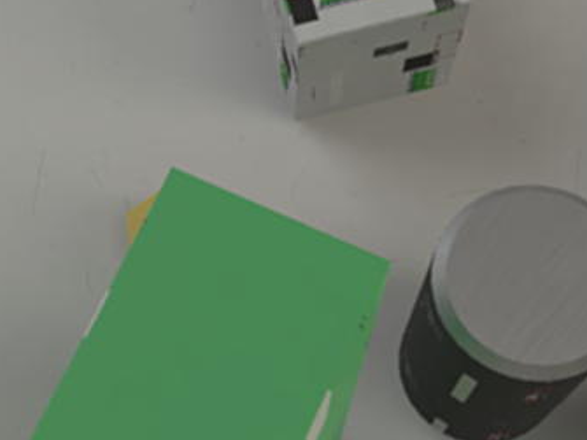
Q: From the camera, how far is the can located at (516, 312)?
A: It's 415 mm away.
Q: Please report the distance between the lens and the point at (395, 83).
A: Approximately 559 mm.
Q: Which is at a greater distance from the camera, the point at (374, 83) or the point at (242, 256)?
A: That's the point at (374, 83).
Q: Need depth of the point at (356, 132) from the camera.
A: It's about 568 mm away.
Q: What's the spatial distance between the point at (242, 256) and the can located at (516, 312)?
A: It comes to 140 mm.
